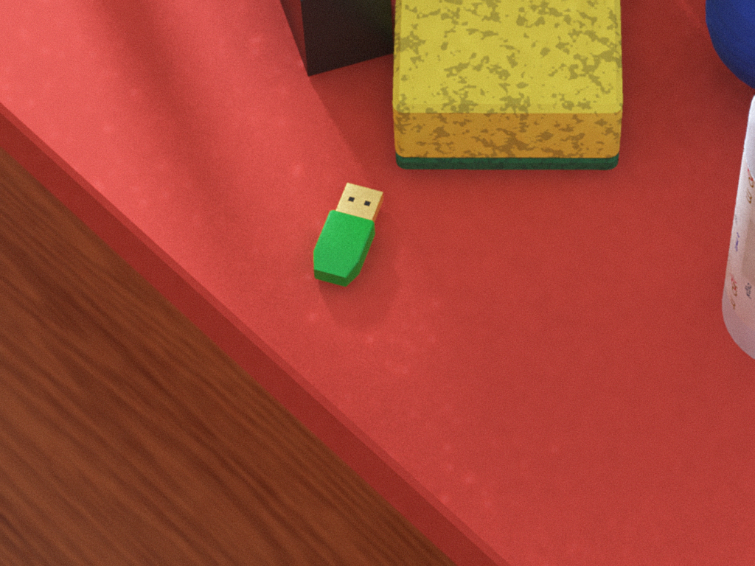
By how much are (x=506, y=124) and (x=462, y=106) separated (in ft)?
0.051

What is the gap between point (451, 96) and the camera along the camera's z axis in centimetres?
80.9

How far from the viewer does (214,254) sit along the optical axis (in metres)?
0.823

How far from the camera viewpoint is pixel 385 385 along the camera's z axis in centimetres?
79.6

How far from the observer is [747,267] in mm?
762

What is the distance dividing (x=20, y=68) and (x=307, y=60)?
0.096m

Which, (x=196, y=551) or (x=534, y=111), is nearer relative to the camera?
(x=534, y=111)

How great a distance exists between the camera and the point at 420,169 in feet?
2.741

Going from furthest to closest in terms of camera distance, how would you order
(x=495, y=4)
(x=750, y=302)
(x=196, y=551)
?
(x=196, y=551)
(x=495, y=4)
(x=750, y=302)

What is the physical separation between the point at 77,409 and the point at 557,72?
755mm

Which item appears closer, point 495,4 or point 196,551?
point 495,4

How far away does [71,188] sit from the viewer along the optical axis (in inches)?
33.49

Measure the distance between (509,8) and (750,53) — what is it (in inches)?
3.03

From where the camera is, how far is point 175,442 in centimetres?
150.5

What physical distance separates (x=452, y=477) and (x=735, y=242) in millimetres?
108

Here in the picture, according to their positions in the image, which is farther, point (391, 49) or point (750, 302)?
point (391, 49)

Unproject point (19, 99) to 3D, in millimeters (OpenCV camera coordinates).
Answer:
(-117, -60, 857)

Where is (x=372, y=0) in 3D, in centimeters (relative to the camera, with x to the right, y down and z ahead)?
(-0.2, -9.0, 83.3)

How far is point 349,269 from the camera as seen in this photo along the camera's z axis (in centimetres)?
81.0

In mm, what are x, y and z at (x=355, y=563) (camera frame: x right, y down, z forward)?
(-13, 156, 1461)

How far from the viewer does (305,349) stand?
80.4 centimetres

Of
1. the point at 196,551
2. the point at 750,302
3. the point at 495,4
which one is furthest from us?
the point at 196,551

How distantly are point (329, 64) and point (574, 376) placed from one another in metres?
0.138
